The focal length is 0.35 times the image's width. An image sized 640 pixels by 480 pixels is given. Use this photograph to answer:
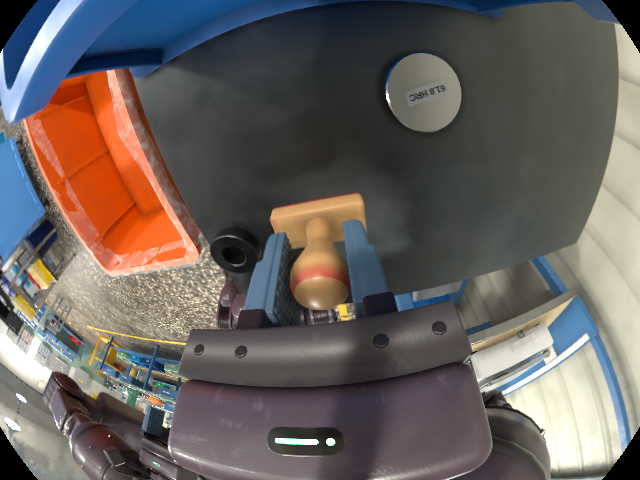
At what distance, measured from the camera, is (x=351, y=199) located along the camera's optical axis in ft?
0.455

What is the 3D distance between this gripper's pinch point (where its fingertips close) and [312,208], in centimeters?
2.8

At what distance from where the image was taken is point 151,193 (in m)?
0.816

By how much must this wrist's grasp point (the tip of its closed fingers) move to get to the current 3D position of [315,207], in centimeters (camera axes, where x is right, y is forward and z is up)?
(-0.3, 0.9, 2.7)

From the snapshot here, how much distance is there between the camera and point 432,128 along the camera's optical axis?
13.3cm

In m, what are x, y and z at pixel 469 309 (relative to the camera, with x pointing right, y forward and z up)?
(1.085, 1.316, -0.505)

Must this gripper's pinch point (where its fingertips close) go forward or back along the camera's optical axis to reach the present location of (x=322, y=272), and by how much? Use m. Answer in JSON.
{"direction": "back", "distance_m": 0.033}

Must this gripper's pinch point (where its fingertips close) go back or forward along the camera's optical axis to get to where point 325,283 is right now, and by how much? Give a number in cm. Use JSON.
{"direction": "back", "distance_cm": 3.4}

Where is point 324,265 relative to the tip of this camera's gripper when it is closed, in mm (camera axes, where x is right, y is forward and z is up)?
(2, -31, -5)

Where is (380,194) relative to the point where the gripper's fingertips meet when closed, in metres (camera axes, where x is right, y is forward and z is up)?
(0.052, 0.054, 0.046)

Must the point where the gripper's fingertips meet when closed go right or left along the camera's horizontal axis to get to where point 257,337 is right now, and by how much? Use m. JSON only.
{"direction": "left", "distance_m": 0.020}

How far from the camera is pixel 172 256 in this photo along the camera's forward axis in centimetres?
60.9

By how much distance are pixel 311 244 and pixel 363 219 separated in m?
0.043

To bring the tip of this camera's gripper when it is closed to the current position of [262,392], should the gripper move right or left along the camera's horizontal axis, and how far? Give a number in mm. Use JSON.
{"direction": "left", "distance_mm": 16}

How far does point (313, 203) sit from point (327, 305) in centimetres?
7.0

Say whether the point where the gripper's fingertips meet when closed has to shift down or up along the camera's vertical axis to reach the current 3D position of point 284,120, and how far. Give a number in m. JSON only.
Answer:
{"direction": "up", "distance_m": 0.094}

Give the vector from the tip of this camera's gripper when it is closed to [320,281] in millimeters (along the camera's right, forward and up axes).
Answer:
(0, -34, -11)

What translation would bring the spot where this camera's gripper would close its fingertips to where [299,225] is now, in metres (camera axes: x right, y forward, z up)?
(-0.014, 0.014, 0.016)

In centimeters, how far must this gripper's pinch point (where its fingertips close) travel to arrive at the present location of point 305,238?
2.4
